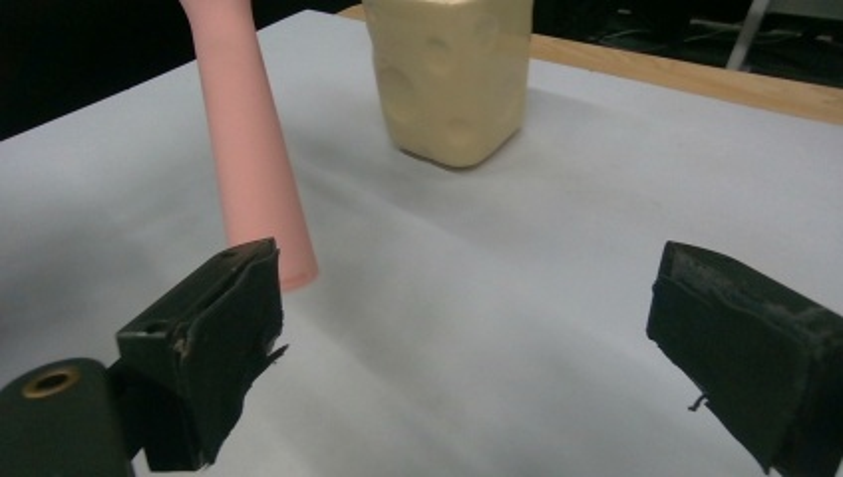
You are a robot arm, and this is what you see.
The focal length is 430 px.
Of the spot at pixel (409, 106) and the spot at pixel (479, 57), the spot at pixel (409, 106) is lower.
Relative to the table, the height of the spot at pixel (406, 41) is 8.8cm.
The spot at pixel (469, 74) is 7.2cm above the table.
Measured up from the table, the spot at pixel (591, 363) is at 0.0cm.
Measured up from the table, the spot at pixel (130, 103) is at 0.0cm.
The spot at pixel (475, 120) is 4.0cm above the table.
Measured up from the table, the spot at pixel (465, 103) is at 5.4cm.
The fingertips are 9.8cm off the table.
